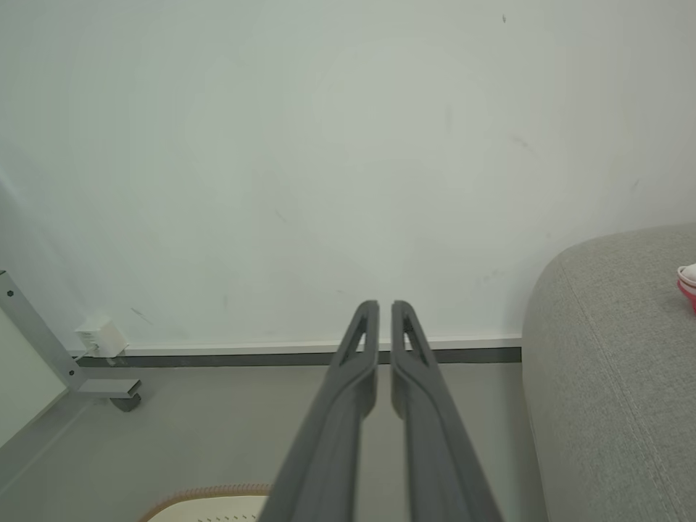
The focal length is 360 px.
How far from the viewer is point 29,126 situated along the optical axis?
29.43 inches

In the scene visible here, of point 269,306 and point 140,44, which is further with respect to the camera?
point 269,306

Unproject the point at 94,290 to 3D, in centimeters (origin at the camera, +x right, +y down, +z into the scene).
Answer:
(-62.9, 7.5, 93.3)

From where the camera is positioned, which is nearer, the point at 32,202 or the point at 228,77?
the point at 228,77

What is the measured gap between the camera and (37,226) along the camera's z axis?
2.876 ft

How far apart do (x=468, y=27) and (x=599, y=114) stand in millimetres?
218

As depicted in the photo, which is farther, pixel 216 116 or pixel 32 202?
pixel 32 202

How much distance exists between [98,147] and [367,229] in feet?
1.758

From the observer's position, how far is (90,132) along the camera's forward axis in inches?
28.16

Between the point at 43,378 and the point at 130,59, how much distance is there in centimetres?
71.2

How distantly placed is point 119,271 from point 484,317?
0.831 metres

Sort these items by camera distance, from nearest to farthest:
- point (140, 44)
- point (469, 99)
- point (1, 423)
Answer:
1. point (469, 99)
2. point (140, 44)
3. point (1, 423)

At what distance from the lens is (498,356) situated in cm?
69.1

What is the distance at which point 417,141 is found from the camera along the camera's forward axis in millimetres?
555

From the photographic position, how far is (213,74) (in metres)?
0.599

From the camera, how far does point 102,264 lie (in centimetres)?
87.8

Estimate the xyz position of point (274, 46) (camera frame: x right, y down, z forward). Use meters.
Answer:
(-0.107, -0.315, 0.554)

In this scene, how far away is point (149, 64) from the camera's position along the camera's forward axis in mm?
621

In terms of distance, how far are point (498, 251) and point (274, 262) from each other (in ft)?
1.438

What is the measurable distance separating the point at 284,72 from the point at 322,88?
63mm

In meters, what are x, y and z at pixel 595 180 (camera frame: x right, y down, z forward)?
(0.377, -0.125, 0.502)

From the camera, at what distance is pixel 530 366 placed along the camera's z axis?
416 mm

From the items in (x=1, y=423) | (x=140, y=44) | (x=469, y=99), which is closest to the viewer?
(x=469, y=99)
